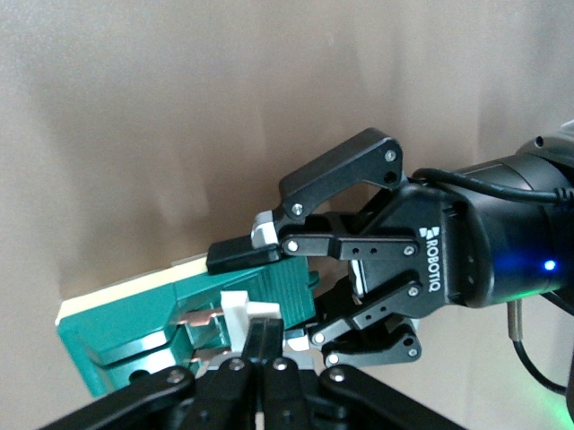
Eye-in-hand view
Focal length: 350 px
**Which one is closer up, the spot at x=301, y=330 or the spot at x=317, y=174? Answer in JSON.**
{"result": "spot at x=317, y=174"}

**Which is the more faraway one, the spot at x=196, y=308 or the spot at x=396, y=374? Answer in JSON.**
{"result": "spot at x=396, y=374"}

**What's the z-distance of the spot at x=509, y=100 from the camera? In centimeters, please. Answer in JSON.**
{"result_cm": 23.4}

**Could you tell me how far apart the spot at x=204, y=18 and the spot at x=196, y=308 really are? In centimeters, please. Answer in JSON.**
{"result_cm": 13.2}

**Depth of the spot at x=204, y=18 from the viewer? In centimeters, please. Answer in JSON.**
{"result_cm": 15.3}

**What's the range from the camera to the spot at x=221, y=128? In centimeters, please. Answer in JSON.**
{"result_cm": 17.1}

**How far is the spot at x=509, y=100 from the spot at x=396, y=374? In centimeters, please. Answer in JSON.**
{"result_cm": 22.4}

